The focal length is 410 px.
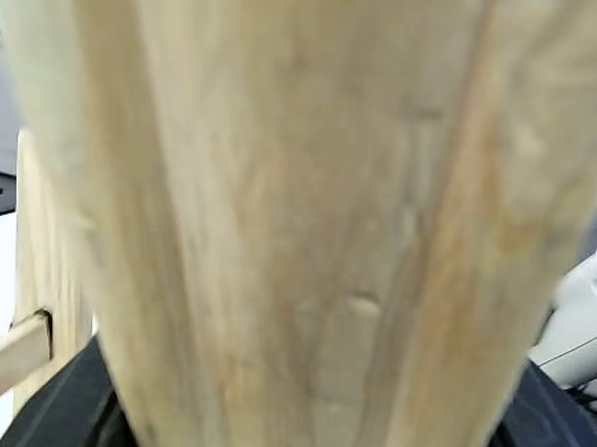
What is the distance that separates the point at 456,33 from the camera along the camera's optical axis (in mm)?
36

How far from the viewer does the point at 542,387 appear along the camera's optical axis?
6.1 cm

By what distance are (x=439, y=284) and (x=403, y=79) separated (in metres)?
0.022

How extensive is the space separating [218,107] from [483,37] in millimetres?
24

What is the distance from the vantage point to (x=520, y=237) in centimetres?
4.2

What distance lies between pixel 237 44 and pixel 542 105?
0.028 meters

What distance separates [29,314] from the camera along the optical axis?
19.6 cm

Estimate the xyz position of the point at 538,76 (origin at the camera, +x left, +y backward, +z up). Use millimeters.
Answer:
(-21, -37, 13)

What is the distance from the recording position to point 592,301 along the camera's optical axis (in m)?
0.260

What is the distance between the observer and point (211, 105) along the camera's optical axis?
0.040 m

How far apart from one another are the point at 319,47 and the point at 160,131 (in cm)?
1.8

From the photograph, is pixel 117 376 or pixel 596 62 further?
pixel 117 376

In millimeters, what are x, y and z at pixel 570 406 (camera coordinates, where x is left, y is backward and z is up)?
(-39, -58, -27)

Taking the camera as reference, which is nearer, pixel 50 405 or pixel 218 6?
pixel 218 6

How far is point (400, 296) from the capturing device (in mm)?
46

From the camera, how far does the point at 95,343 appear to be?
0.068 m

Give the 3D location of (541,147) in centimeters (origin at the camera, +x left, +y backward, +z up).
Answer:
(-2.3, -3.9, 0.7)

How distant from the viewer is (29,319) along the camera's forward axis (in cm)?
19.3

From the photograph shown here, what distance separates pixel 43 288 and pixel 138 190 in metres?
0.178
